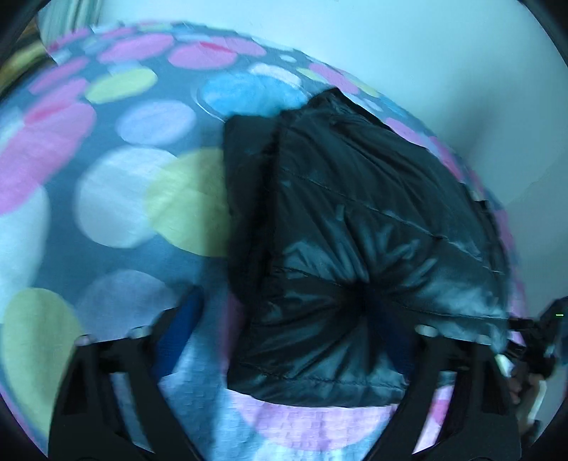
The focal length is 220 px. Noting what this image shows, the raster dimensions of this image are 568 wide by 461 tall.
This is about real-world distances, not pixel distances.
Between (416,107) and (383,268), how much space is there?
621 mm

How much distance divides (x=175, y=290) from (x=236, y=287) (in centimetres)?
3.5

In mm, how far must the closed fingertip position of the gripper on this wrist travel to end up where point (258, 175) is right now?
71

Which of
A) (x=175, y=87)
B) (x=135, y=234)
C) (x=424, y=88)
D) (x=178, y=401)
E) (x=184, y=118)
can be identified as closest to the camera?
(x=178, y=401)

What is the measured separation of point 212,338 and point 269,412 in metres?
0.055

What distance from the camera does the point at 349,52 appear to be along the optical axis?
16.06 inches

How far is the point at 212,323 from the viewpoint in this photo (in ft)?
0.355

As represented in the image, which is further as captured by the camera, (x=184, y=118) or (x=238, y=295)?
(x=184, y=118)

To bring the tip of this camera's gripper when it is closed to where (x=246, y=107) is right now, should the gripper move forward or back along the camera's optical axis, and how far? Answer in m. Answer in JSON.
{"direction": "forward", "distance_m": 0.087}

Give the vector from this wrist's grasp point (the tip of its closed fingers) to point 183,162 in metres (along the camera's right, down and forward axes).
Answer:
(-0.079, -0.087, 0.021)

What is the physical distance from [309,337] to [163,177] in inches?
5.54

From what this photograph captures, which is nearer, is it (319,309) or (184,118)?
(319,309)

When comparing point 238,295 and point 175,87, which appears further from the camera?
point 175,87

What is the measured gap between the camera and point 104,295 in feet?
0.285

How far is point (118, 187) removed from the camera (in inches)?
4.69

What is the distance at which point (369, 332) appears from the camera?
0.101 m

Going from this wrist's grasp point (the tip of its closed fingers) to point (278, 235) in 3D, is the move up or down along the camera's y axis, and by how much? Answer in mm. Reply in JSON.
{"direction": "up", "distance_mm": 32}

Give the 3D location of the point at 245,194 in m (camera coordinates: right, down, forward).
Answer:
(-0.024, -0.021, 0.130)

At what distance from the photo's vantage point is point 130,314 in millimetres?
90

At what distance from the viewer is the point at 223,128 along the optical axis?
184 millimetres

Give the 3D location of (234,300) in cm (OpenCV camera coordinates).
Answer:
(-2.9, 4.1, 11.9)

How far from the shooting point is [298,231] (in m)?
0.108

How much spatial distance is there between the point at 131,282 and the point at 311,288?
0.099m

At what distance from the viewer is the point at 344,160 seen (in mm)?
136

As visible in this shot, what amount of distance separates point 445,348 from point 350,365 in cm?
5.0

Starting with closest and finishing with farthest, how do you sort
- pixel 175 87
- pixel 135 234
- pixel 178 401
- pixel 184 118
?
pixel 178 401, pixel 135 234, pixel 184 118, pixel 175 87

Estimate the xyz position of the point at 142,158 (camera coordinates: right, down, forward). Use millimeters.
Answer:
(-111, -55, 138)
